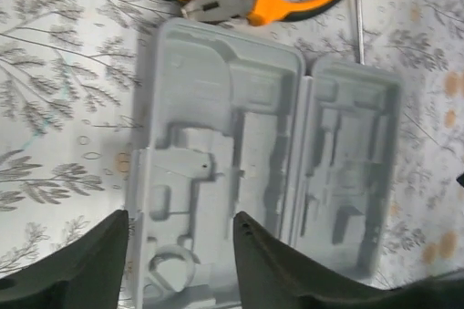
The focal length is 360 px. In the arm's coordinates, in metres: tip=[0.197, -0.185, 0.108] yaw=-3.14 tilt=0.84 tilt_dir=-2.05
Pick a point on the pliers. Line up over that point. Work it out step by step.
Pliers: pixel (223, 2)
Where the gripper would land: (112, 182)
Error right in the picture: about 0.073 m
Error up in the picture: about 0.119 m
Picture right, in the arm's axes = (cos(yaw), sin(yaw)) = (cos(-3.14), sin(-3.14)) = (-1.000, -0.002)
Picture up, in the arm's axes = (-sin(yaw), cos(yaw)) = (0.002, -1.000)
Move = error right * picture right + error up * picture up = 0.073 * (-1.000, -0.002) + 0.119 * (0.002, -1.000) = (-0.073, -0.119) m
Target = tip + move = (0.197, -0.185) + (-0.073, -0.119) = (0.124, -0.304) m
Distance to move = sqrt((-0.073)^2 + (-0.119)^2) = 0.140 m
Lined up to begin with (within 0.02 m)? 0.140 >= 0.02, so no
